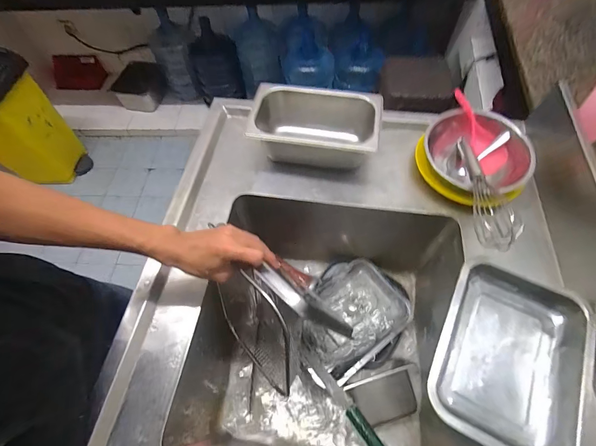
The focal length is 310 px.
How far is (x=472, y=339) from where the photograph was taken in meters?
0.502

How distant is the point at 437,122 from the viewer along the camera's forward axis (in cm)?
66.0

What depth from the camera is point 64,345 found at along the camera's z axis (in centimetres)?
41.9

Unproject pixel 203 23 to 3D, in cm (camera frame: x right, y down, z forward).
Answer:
(-50.5, -106.9, 163.2)

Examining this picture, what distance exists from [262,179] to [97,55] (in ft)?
6.856

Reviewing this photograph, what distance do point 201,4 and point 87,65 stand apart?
1.313 metres

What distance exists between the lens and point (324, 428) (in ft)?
2.241

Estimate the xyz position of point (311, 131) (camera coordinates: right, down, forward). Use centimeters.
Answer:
(3.1, -21.6, 71.9)

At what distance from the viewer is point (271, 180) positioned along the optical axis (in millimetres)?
666

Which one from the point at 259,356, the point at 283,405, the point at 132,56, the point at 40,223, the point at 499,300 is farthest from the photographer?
the point at 132,56

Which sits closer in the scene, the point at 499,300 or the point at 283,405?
the point at 499,300

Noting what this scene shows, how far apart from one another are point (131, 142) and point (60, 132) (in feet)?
1.148

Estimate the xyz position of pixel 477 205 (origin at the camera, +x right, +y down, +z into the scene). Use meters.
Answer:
(0.333, -0.032, 0.566)

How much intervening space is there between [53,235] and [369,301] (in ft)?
2.158

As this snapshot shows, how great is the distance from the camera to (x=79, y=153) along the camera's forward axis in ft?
5.751

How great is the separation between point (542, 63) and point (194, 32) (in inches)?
61.35

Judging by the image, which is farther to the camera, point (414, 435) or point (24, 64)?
point (24, 64)

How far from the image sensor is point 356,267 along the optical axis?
824mm

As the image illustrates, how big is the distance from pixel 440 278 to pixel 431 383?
0.414 meters

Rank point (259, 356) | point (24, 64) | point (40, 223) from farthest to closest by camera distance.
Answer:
1. point (24, 64)
2. point (259, 356)
3. point (40, 223)

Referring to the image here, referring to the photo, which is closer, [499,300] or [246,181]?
[499,300]

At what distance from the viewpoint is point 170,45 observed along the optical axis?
69.43 inches

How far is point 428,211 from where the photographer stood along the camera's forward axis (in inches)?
24.24
